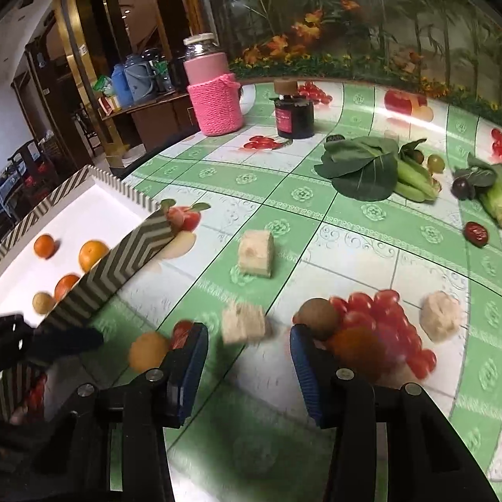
<question>Rotate the picture so its right edge becomes the top. Is the blurred orange at (360, 346) now below or above the pink-sleeved jar?</question>
<answer>above</answer>
<question>With a horizontal ruler's zero at the left edge of the photo, which has the larger reading, the pink-sleeved jar or the blurred orange at (360, 346)?</question>
<answer>the blurred orange</answer>
<question>Would a line sliding down from the top of the photo reach the pink-sleeved jar before the blurred orange at (360, 346)?</question>
<answer>yes</answer>
